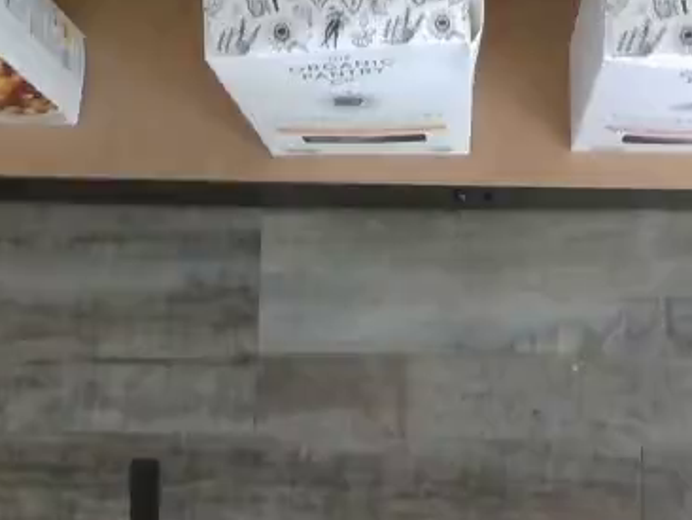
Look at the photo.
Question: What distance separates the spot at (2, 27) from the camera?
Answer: Estimated at 587 mm.

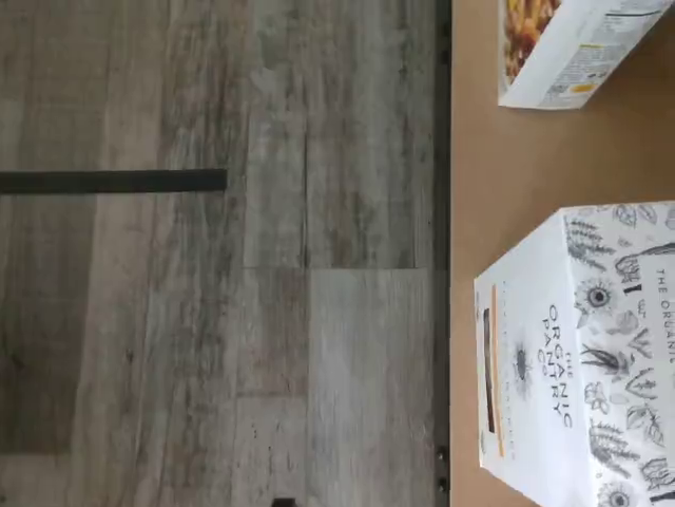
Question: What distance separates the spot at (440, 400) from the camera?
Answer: Estimated at 478 mm.

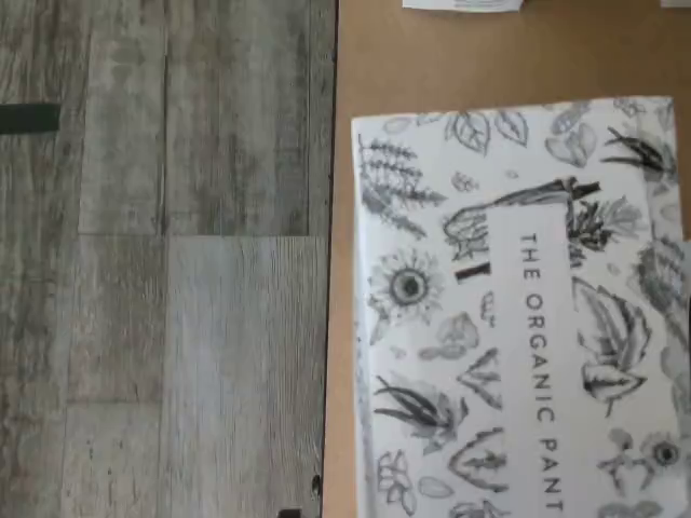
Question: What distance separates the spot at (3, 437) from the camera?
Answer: Estimated at 369 mm.

